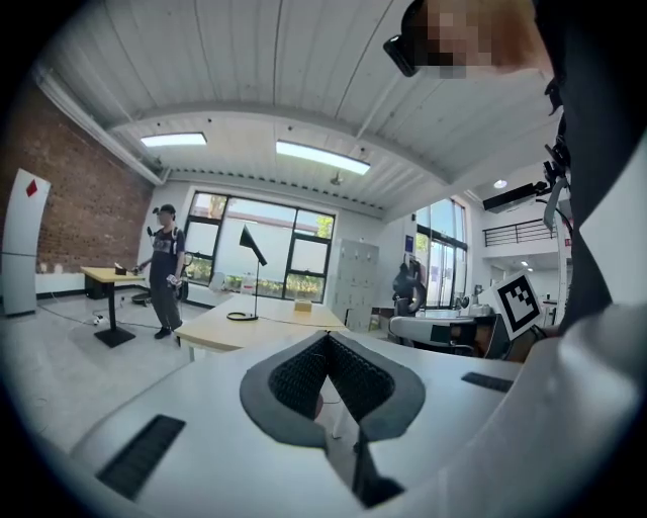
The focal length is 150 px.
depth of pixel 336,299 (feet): 9.2
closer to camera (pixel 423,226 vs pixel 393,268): pixel 393,268
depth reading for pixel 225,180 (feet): 9.1
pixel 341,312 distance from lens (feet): 9.2
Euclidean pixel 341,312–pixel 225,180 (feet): 12.1
